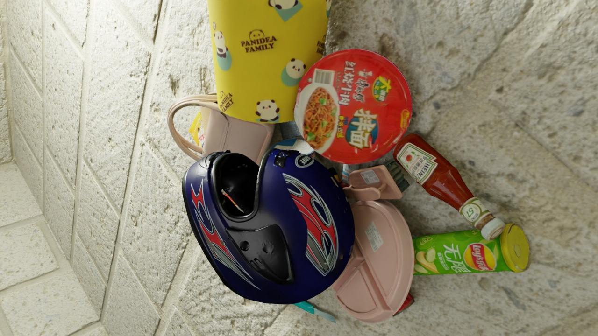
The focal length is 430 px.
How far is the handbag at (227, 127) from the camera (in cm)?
95.4
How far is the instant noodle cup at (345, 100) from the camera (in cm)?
73.2
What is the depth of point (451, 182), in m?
0.63
